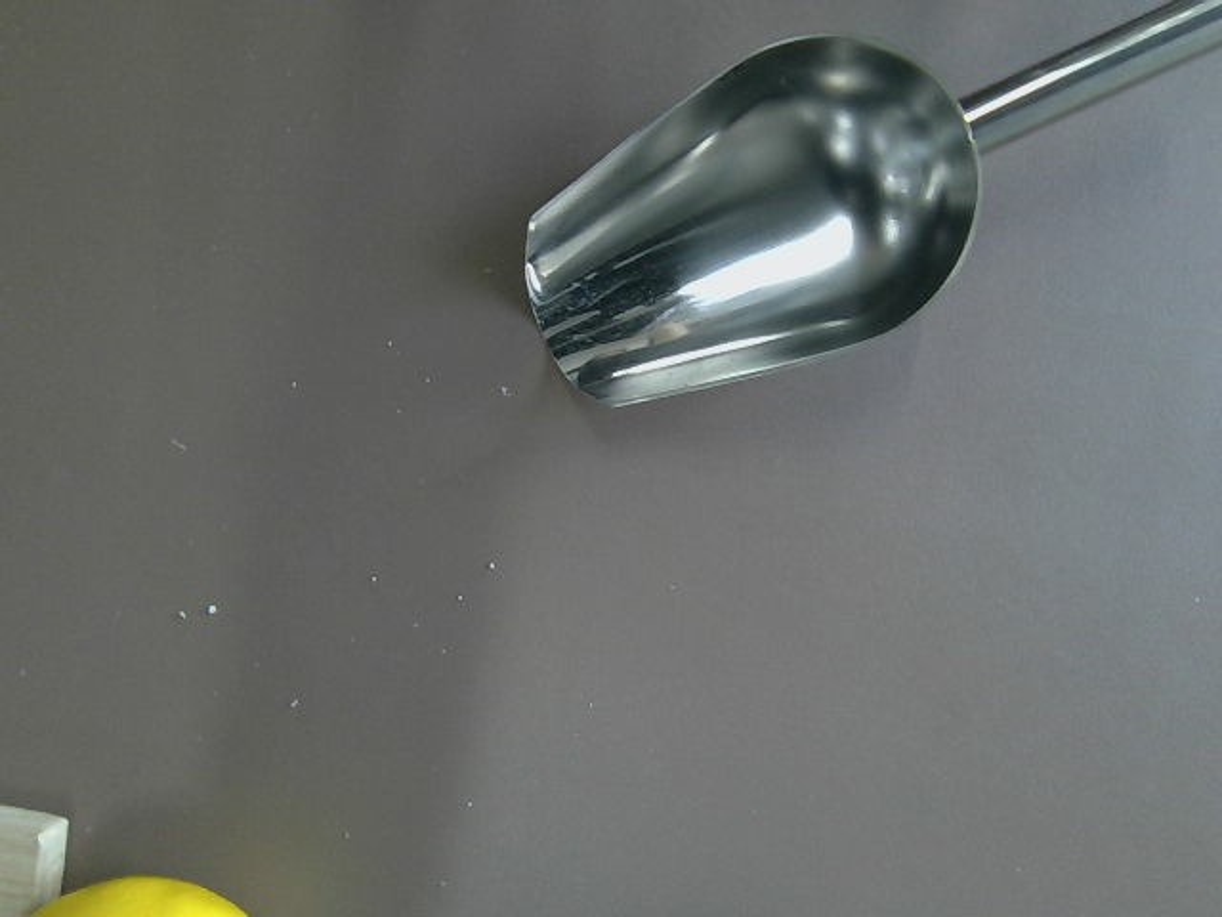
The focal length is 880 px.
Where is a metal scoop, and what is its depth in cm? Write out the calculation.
Location: (764, 222)
Edge pixels: (794, 41), (950, 274)
Span in the image = sqrt((950 - 794)^2 + (274 - 41)^2) = 280 px
Physical span: about 8.7 cm
Distance from the camera = focal length * physical span / span in the image = 880 * 8.7 / 280 = 27.3 cm
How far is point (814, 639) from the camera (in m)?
0.319
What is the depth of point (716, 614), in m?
0.319
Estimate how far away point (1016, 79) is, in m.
0.267
